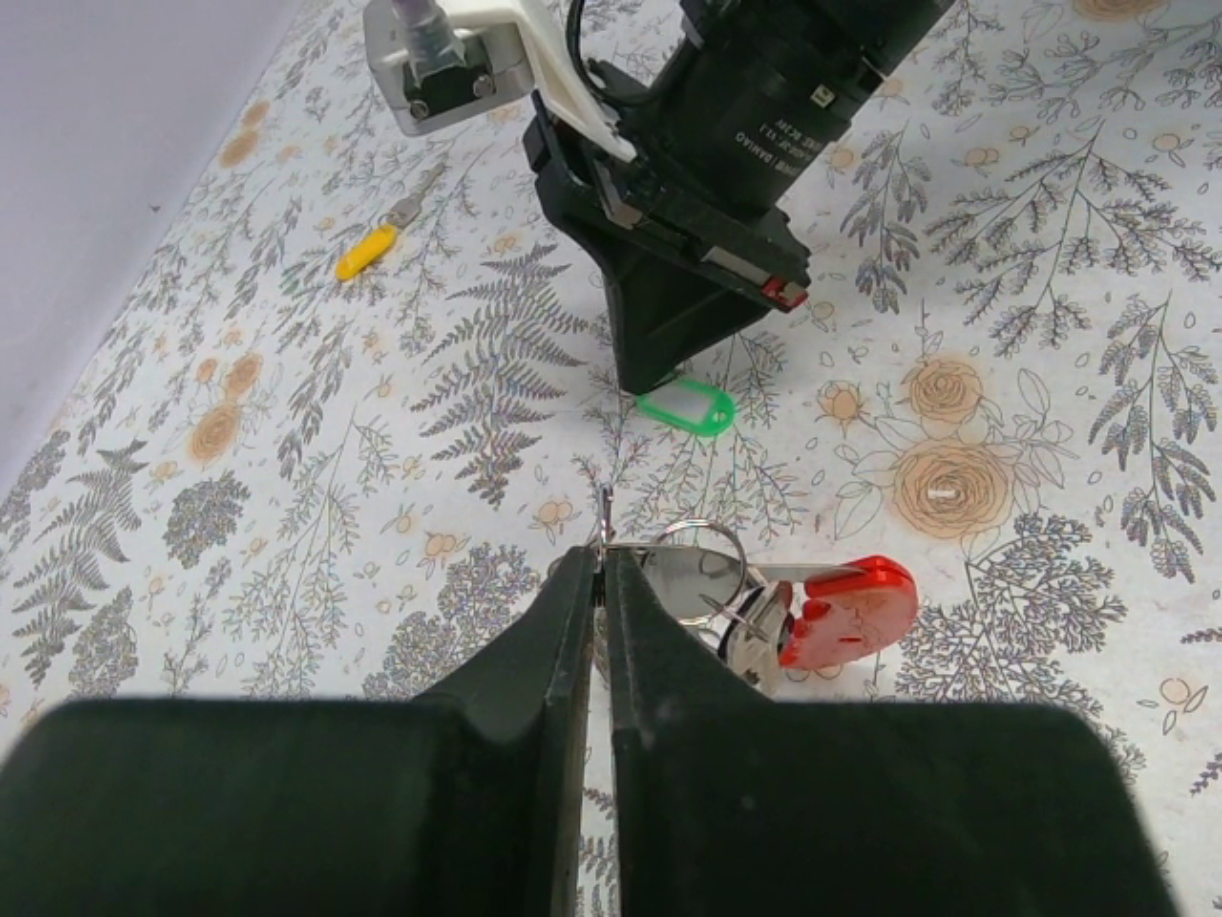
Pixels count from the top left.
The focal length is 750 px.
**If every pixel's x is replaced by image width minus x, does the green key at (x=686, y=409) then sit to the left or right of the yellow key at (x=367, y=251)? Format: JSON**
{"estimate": "left"}

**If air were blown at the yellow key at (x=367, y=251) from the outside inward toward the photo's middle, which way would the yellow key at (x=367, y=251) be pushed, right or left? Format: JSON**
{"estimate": "right"}

